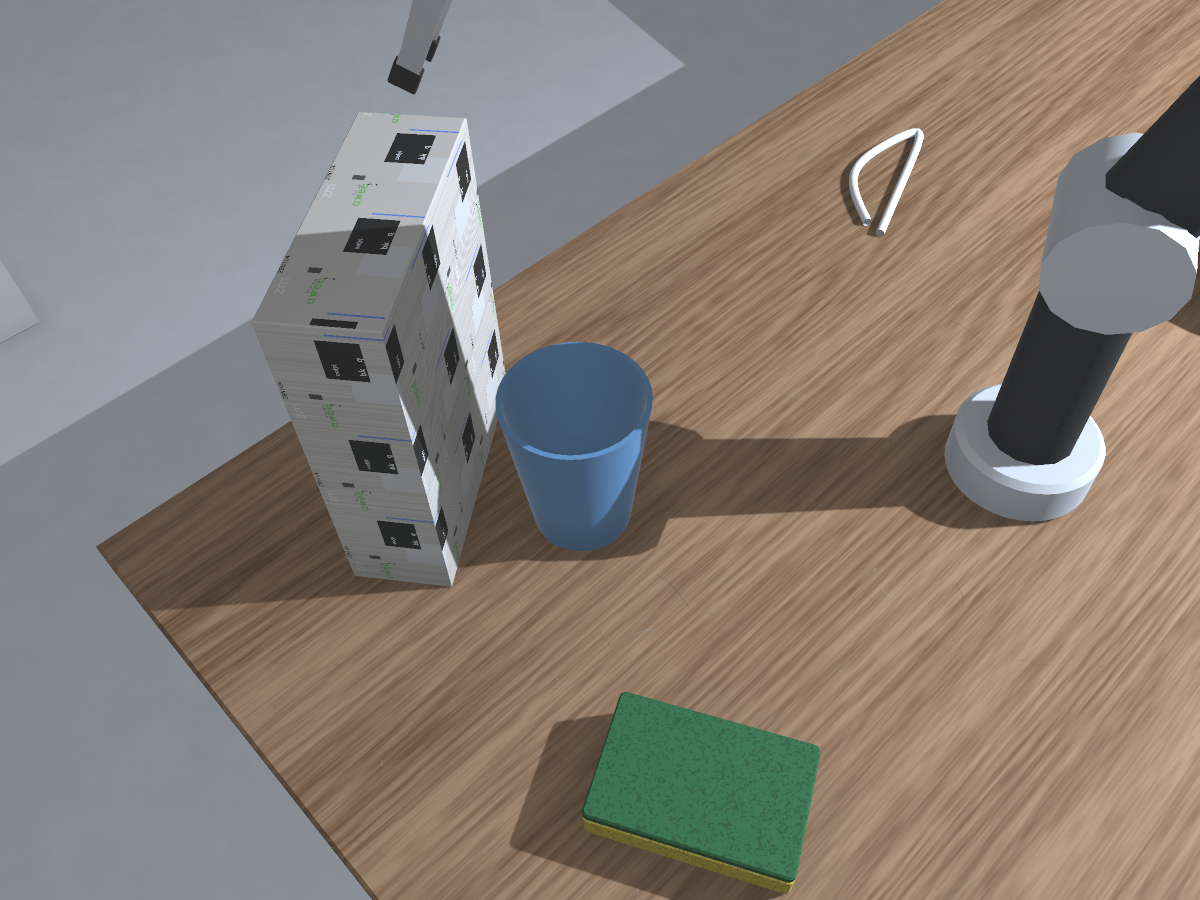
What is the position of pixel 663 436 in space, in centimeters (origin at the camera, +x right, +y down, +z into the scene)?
(4.1, -0.9, 67.1)

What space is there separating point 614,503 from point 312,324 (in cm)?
20.7

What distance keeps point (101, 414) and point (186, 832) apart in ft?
2.516

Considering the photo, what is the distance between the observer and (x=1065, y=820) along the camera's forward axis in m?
0.510

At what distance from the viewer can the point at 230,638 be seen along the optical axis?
1.932 feet

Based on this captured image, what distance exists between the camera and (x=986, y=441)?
61.5 centimetres

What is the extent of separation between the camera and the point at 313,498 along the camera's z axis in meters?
0.649

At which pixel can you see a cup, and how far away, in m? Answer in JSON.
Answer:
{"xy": [577, 420], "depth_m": 0.619}

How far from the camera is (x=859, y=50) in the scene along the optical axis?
7.738 feet

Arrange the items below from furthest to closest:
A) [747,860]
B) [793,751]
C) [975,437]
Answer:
[975,437] > [793,751] > [747,860]

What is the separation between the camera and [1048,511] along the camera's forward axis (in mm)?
608

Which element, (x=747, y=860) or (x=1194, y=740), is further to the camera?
(x=1194, y=740)

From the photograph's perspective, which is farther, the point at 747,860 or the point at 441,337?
the point at 441,337

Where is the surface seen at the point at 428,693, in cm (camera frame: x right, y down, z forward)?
(-9.3, 13.3, 56.3)

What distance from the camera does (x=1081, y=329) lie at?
52.1cm

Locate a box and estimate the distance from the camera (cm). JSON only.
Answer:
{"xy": [391, 344], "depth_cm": 45.7}

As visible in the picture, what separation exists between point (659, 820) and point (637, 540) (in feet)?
0.584

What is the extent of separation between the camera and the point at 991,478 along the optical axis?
23.74 inches

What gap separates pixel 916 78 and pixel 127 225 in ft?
5.459
